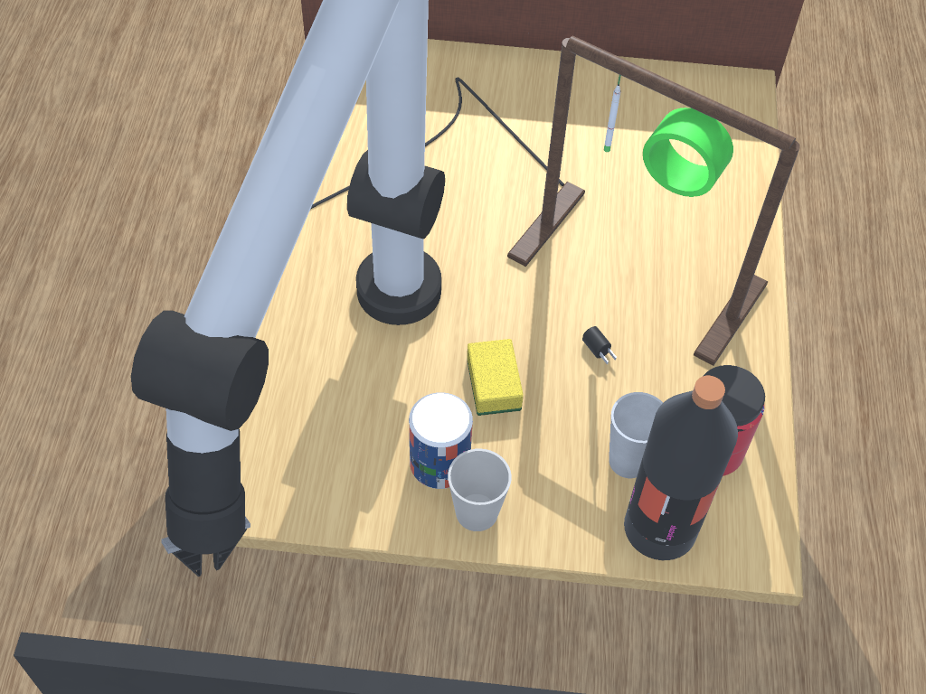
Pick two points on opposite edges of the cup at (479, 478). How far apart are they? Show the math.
Physical size ≈ 9.5 cm
Edge pixels: (473, 449), (490, 526)
Size in the image = √((490 - 473)² + (526 - 449)²) = 79 px
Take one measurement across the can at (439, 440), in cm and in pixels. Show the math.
Physical size ≈ 7.0 cm
Edge pixels: (410, 440), (470, 440)
Size in the image = 470 - 410 = 60 px
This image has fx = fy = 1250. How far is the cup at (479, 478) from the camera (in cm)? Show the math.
Distance from the camera = focal length · physical size / size in the image = 1250 · 9.5 / 79 = 150.3 cm
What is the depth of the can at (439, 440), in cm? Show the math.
Distance from the camera = focal length · physical size / size in the image = 1250 · 7.0 / 60 = 145.8 cm
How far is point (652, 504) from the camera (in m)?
1.38
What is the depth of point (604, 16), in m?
1.89
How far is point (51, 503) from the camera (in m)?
2.34
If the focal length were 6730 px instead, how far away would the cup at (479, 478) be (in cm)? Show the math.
Distance from the camera = focal length · physical size / size in the image = 6730 · 9.5 / 79 = 809.3 cm
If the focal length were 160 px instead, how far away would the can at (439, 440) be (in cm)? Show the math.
Distance from the camera = focal length · physical size / size in the image = 160 · 7.0 / 60 = 18.7 cm
